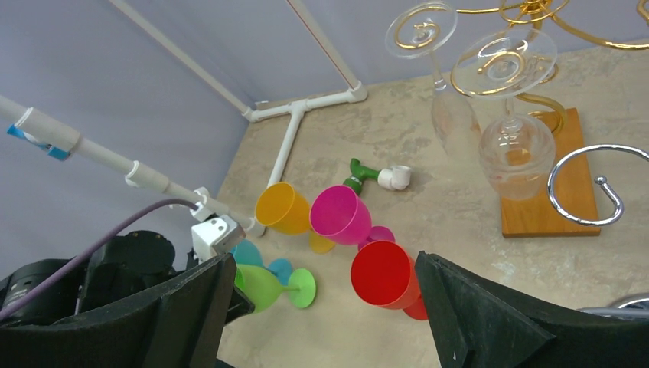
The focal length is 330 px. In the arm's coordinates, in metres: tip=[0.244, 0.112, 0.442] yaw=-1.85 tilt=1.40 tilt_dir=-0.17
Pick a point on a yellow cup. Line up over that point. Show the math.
Yellow cup: at (291, 224)
Spot straight below the gripper: (487, 347)
Gap right in the picture ≈ -0.250 m
Gap up in the picture ≈ 0.196 m
Picture right, in the arm's axes = (cos(yaw), sin(yaw)) = (cos(-1.85), sin(-1.85)) = (-0.276, -0.961)
Picture up, in the arm's axes = (-sin(yaw), cos(yaw)) = (0.961, -0.276)
Move = gap right × picture right + gap up × picture up = -0.250 × (-0.276, -0.961) + 0.196 × (0.961, -0.276) = (0.257, 0.186) m
Target = tip + move = (0.244, 0.112) + (0.257, 0.186) = (0.501, 0.298) m
Length of the move = √(0.257² + 0.186²) = 0.317 m
Lined up already (within 0.02 m)? 0.317 ≥ 0.02, so no
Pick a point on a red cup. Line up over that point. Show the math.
Red cup: at (384, 277)
Spot straight below the gripper: (487, 347)
Gap right in the picture ≈ -0.097 m
Gap up in the picture ≈ 0.083 m
Picture right, in the arm's axes = (cos(yaw), sin(yaw)) = (cos(-1.85), sin(-1.85)) = (-0.276, -0.961)
Picture up, in the arm's axes = (-sin(yaw), cos(yaw)) = (0.961, -0.276)
Move = gap right × picture right + gap up × picture up = -0.097 × (-0.276, -0.961) + 0.083 × (0.961, -0.276) = (0.107, 0.070) m
Target = tip + move = (0.244, 0.112) + (0.107, 0.070) = (0.351, 0.182) m
Length of the move = √(0.107² + 0.070²) = 0.128 m
Lined up already (within 0.02 m)? 0.128 ≥ 0.02, so no
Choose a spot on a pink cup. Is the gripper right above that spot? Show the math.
Pink cup: at (339, 216)
Spot straight below the gripper: (487, 347)
Gap right in the picture ≈ -0.174 m
Gap up in the picture ≈ 0.203 m
Picture right, in the arm's axes = (cos(yaw), sin(yaw)) = (cos(-1.85), sin(-1.85)) = (-0.276, -0.961)
Picture up, in the arm's axes = (-sin(yaw), cos(yaw)) = (0.961, -0.276)
Move = gap right × picture right + gap up × picture up = -0.174 × (-0.276, -0.961) + 0.203 × (0.961, -0.276) = (0.243, 0.111) m
Target = tip + move = (0.244, 0.112) + (0.243, 0.111) = (0.487, 0.223) m
Length of the move = √(0.243² + 0.111²) = 0.267 m
Lined up (within 0.02 m)? 0.267 ≥ 0.02, so no
